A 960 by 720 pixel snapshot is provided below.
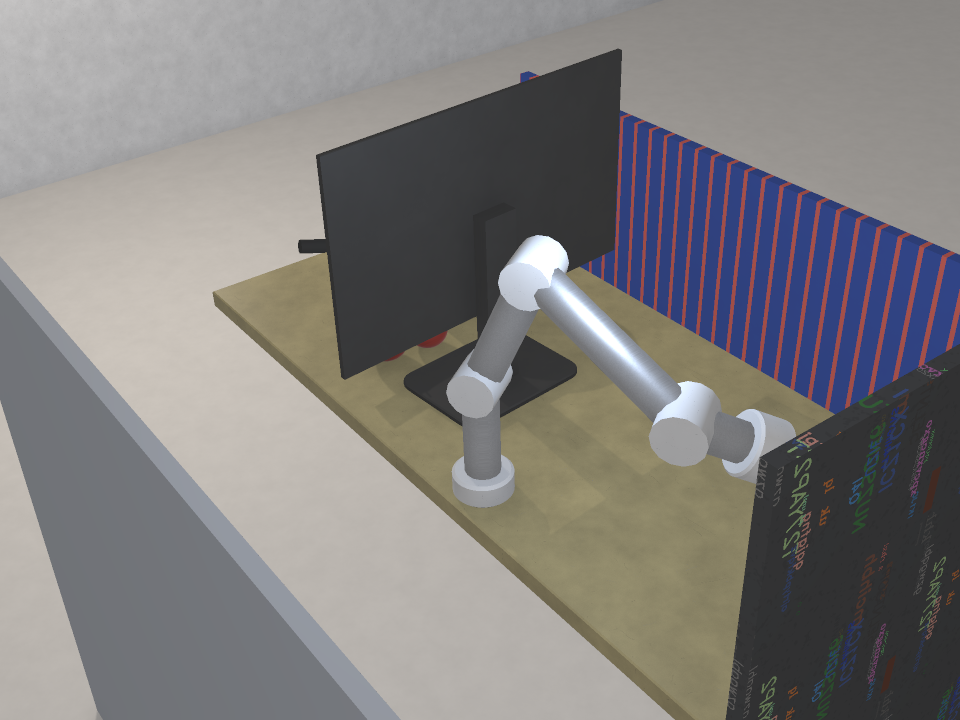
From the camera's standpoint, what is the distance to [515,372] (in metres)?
1.735

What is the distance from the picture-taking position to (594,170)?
1709 millimetres

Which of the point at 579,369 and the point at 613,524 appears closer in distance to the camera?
the point at 613,524

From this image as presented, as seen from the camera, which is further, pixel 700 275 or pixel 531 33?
pixel 531 33

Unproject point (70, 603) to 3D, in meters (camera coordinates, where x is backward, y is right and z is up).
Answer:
(-2.027, -0.702, -0.417)

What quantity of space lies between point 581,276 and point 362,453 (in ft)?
3.520

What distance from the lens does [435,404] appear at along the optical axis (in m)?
1.685

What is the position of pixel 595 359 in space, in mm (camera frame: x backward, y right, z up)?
(-1266, 124, 1)

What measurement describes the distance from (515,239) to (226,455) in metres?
1.503

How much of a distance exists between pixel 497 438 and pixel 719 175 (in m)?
0.658

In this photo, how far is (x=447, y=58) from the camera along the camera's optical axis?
5.136m

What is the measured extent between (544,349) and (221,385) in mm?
1573

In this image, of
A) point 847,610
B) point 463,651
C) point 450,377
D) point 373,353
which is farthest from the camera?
point 463,651

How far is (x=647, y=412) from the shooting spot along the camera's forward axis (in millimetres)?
1232

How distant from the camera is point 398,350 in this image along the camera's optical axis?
159.0 cm

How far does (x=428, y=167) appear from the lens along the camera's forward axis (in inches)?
58.70

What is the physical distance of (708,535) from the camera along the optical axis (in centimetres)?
145.4
